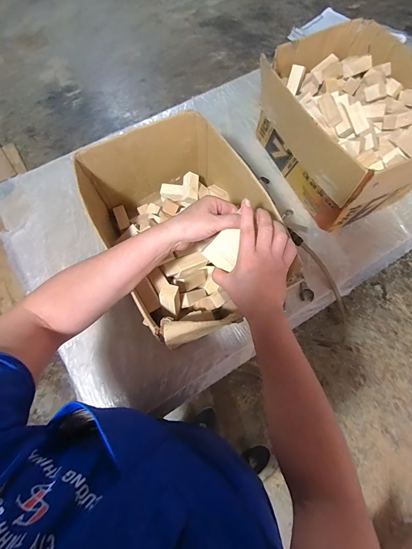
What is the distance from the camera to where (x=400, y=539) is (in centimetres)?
112.0

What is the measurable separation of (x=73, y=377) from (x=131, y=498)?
0.441m

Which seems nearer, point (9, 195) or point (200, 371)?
point (200, 371)

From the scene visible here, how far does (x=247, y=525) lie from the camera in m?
0.257

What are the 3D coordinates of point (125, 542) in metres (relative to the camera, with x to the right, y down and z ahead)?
(-0.054, 0.182, 0.204)

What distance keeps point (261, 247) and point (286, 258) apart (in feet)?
0.139

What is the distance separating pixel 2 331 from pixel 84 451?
16.5 cm

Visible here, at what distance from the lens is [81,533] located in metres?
0.200

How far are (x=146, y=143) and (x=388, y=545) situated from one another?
157.5 centimetres

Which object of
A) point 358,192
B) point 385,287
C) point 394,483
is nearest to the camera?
point 358,192

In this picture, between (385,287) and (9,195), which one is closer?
(9,195)

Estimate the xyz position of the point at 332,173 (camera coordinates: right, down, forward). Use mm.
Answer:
(247, -197, 589)

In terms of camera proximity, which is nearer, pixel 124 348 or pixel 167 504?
pixel 167 504

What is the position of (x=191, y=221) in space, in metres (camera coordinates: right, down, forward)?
(-0.021, -0.073, 0.419)

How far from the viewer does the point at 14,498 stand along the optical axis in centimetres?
20.2

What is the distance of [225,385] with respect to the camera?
128.1cm

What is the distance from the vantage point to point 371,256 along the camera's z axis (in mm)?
721

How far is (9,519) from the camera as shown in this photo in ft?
0.625

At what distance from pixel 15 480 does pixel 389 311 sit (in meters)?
1.648

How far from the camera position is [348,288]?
28.04 inches

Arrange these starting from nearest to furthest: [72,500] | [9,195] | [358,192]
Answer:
[72,500] < [358,192] < [9,195]

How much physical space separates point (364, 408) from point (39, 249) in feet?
4.628

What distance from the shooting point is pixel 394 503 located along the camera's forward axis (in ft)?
3.817
